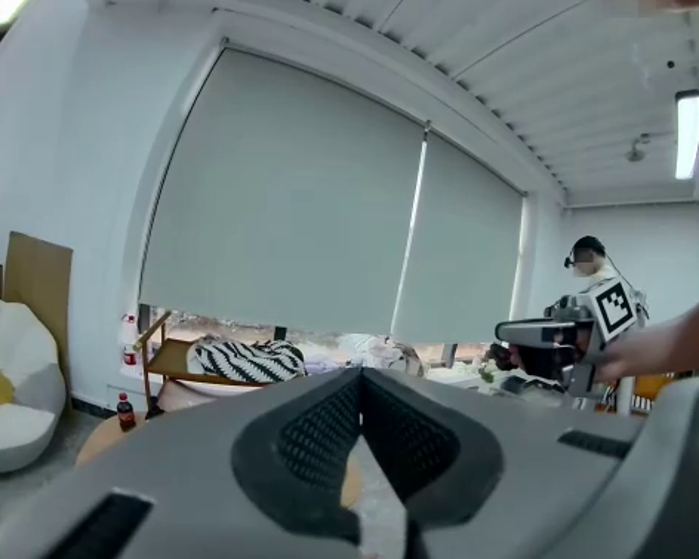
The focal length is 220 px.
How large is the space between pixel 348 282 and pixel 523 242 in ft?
7.67

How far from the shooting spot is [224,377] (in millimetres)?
818

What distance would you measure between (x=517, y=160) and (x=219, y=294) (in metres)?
2.99

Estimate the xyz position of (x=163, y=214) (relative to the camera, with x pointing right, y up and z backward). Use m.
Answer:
(-1.098, 0.359, -1.066)

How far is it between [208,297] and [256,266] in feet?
1.15

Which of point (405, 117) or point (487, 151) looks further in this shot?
point (487, 151)

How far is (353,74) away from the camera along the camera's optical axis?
1.26 metres

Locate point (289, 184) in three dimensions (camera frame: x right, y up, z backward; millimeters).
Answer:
(-386, 595, -1307)

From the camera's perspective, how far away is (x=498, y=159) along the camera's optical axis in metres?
1.88

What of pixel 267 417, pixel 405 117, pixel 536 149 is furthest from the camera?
pixel 536 149

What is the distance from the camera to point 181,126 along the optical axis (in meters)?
1.01

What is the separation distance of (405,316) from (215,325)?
4.684 feet

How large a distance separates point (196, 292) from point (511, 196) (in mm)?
3205

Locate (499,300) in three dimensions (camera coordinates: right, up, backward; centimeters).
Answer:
(170.5, -26.4, -222.3)

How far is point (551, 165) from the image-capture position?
193.0cm

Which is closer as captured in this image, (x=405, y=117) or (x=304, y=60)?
(x=304, y=60)

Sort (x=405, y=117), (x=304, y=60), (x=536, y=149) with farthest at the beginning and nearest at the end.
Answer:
(x=536, y=149)
(x=405, y=117)
(x=304, y=60)

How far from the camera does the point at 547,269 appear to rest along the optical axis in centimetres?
229.1

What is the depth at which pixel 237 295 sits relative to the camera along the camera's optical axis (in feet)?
4.20

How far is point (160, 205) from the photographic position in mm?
1051

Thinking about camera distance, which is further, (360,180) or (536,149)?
(536,149)

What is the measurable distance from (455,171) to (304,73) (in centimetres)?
153.6

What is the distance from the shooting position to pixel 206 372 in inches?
32.24
